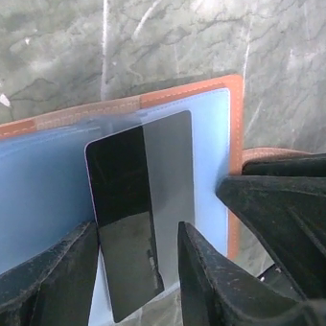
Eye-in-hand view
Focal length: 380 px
Estimate depth: the dark card at (134, 193). Report lengths in inches.
6.3

Which is the more faraway one, the card holder at (19, 202) or pixel (283, 16)?
pixel (283, 16)

From the camera's point of view, is pixel (163, 50) or pixel (44, 295) farther away?
pixel (163, 50)

Pixel (163, 50) is how far from the card holder at (19, 202)? Report lengths in inches.
3.3

